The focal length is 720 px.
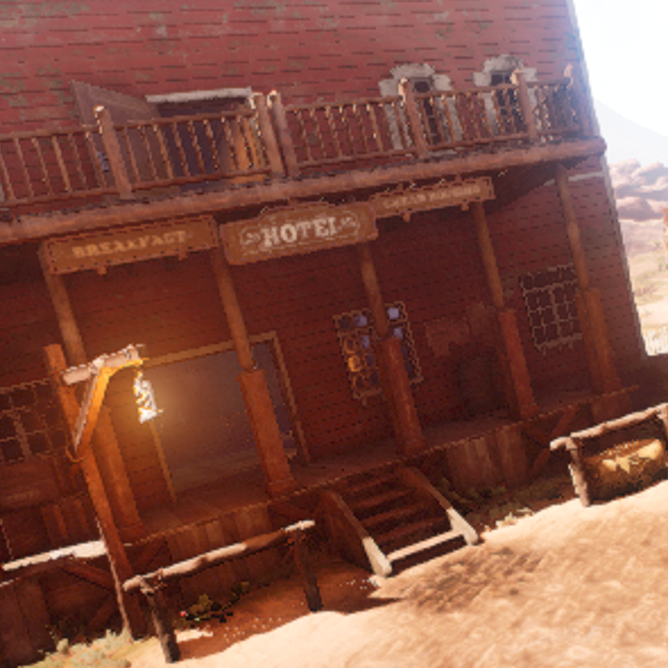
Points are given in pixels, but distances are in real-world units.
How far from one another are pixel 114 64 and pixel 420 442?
7.66 meters

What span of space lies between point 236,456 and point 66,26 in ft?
30.9

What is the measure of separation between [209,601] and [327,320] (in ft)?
19.6

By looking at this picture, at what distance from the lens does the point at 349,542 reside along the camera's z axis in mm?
8673

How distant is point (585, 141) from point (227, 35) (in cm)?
617

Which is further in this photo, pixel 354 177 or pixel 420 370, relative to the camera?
pixel 420 370

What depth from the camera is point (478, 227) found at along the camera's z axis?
11118 mm

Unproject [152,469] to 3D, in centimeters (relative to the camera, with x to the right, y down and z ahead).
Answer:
(-287, 226, 1169)

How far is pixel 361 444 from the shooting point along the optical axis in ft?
42.2

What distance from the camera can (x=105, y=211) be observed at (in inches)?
348

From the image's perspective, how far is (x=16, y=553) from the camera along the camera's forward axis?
9.67 m

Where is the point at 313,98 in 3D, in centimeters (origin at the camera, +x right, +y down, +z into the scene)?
(-28, -396, 1351)

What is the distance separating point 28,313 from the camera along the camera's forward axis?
37.7 feet

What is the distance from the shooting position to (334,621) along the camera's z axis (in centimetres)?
683

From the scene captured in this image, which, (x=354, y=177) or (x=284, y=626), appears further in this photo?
(x=354, y=177)

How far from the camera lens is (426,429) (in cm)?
1277

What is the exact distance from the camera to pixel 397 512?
8882 millimetres

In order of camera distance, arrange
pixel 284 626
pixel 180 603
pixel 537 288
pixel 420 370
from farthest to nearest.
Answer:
pixel 537 288 → pixel 420 370 → pixel 180 603 → pixel 284 626

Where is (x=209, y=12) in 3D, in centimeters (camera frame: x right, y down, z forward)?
(-196, -512, 1312)

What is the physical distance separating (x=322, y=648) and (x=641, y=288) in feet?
133

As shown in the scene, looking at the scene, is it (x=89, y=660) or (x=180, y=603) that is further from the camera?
(x=180, y=603)

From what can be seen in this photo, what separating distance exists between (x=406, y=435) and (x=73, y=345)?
4477 mm

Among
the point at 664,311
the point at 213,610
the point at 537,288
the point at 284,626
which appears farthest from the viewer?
the point at 664,311
